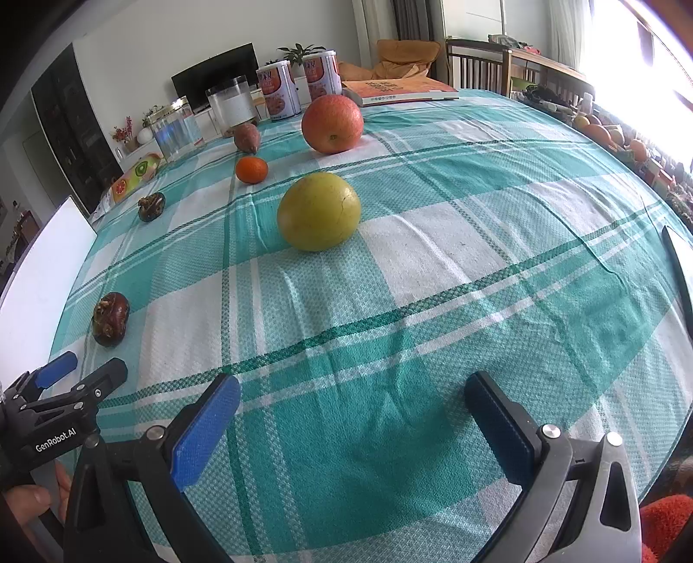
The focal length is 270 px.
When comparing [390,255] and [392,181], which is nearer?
[390,255]

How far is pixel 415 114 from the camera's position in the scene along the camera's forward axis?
13.04 inches

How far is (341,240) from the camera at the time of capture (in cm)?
15.8

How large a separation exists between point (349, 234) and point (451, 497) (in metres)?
0.149

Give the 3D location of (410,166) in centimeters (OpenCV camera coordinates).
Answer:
(5.6, -12.4, 22.6)

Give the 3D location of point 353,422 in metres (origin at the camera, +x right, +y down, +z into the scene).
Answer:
(0.001, 0.053, 0.106)

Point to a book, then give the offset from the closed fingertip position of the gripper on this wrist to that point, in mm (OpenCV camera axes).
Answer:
(401, 92), offset (90, -409, 241)

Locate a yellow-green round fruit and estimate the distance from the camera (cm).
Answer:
(318, 210), 14.3 cm

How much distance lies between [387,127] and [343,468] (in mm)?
365

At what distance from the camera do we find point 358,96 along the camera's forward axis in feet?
1.235

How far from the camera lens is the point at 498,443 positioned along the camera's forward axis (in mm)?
72

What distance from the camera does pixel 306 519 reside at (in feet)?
0.266

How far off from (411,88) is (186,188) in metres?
0.430

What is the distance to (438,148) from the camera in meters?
0.247

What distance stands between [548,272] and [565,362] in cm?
6.3

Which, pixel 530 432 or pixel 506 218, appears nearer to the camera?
pixel 530 432

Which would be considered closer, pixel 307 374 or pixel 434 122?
pixel 307 374

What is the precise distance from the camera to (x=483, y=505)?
74 mm

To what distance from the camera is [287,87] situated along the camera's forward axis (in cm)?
36.2
